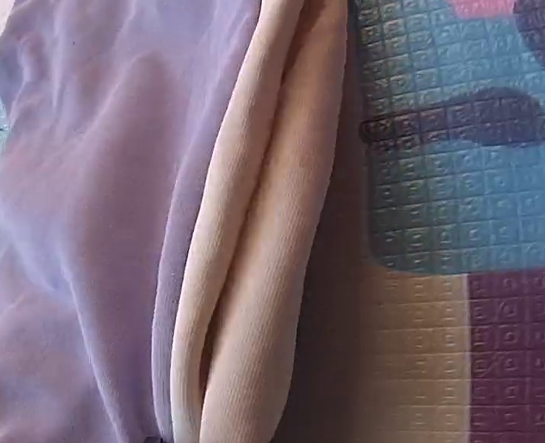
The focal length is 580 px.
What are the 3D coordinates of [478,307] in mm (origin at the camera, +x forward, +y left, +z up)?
(154, -59, -22)

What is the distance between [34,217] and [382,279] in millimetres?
129

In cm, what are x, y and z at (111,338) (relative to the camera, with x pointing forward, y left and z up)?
(16.9, 5.0, -3.5)

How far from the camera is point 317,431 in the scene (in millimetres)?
169

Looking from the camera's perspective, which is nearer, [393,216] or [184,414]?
[184,414]

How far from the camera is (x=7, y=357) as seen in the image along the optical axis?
18.3 cm

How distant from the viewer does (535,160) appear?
0.154m

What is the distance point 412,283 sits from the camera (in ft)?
0.545

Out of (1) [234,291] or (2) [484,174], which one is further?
(2) [484,174]

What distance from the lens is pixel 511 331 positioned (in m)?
0.147

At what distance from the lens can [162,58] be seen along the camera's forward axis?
0.210m

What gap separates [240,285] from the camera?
0.452ft

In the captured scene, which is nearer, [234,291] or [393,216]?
[234,291]

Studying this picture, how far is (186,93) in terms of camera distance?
20.0 centimetres

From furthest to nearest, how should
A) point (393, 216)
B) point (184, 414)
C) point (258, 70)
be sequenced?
point (393, 216) → point (258, 70) → point (184, 414)

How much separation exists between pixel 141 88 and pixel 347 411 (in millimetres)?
135

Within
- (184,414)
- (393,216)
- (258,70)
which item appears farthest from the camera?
(393,216)

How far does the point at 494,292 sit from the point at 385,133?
0.061 meters

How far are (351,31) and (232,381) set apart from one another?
0.431 feet

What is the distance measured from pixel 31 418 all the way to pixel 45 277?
0.052 meters

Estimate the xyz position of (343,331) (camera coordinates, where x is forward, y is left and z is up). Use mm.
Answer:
(173, -22, -33)

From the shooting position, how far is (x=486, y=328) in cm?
15.1
